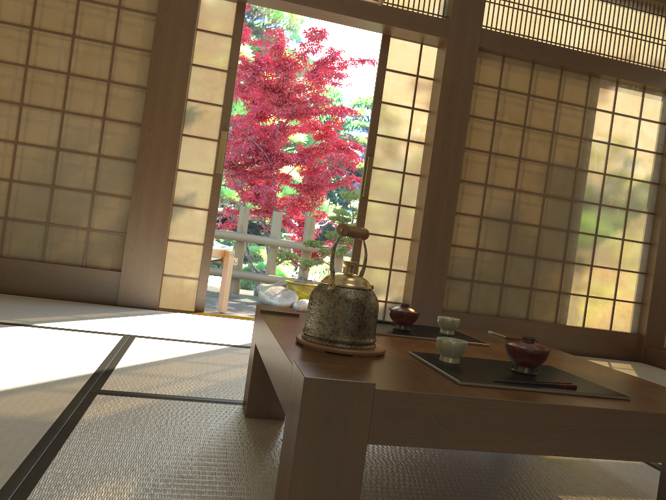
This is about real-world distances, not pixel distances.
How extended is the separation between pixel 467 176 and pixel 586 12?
5.45ft

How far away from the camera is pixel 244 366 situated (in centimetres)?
256

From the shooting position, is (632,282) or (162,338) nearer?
(162,338)

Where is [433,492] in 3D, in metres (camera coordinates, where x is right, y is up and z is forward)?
(0.25, -0.61, 1.46)

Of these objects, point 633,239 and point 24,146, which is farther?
point 633,239

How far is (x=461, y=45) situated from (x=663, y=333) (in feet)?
9.36

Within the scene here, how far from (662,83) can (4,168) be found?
4.95 meters

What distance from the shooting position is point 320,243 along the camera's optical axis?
637cm

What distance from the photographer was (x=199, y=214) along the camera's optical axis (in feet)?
13.5

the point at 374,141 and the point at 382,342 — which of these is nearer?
the point at 382,342

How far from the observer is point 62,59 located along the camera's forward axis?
3.80 metres

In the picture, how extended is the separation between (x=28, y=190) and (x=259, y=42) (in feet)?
15.1

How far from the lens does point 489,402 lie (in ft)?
3.50

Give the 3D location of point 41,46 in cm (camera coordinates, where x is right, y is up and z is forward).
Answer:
(-191, 133, 377)

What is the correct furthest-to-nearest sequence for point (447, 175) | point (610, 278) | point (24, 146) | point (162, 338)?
1. point (610, 278)
2. point (447, 175)
3. point (24, 146)
4. point (162, 338)

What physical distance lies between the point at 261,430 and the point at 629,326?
159 inches

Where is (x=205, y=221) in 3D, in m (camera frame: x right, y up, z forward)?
(-0.91, 0.20, 4.13)

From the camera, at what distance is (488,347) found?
1752 millimetres

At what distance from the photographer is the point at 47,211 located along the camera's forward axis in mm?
3807

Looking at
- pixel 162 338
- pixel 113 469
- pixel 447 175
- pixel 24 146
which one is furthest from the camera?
pixel 447 175

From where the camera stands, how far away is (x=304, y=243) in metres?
6.34

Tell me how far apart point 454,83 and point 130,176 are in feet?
7.94

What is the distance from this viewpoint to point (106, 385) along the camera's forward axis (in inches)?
78.3
